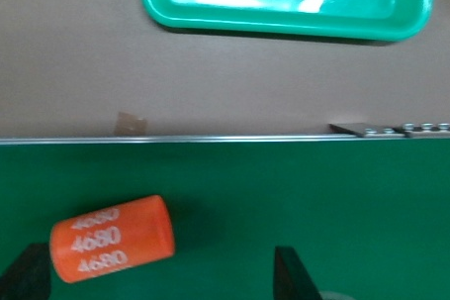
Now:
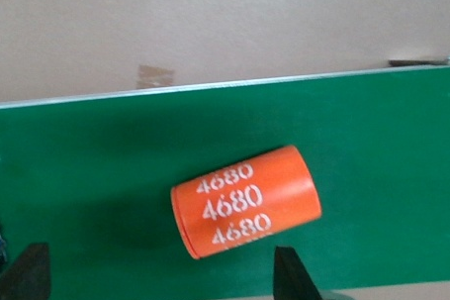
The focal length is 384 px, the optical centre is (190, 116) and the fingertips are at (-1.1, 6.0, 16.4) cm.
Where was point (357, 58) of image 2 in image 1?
[302, 120]
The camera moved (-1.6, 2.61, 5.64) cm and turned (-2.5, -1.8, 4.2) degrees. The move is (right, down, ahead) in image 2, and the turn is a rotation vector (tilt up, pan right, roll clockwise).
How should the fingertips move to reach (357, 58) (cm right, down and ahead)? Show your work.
Same point in image 1: (302, 120)
Lens distortion: small
Corrected for the turn = (302, 120) rotated by (2.5, 1.8, -4.2) degrees = (315, 94)
Shift in x = 315 - 357 = -42 px
Pixels from centre = 315 - 190 = 125 px
Depth = (focal length × move right - pixels from centre × move ahead) / shift = (384 × (-1.6) - 125 × 5.64) / (-42) = (-614.4 - 705) / (-42) = -1319.4 / (-42) = 31.4 cm
Right of the camera ≈ 13.8 cm
Down from the camera ≈ -4.7 cm
Offset = (right, down, depth) - fingertips = (13.8, -4.7, 31.4) - (-1.1, 6.0, 16.4) = (14.9, -10.7, 15.0) cm
Between the fingers? no
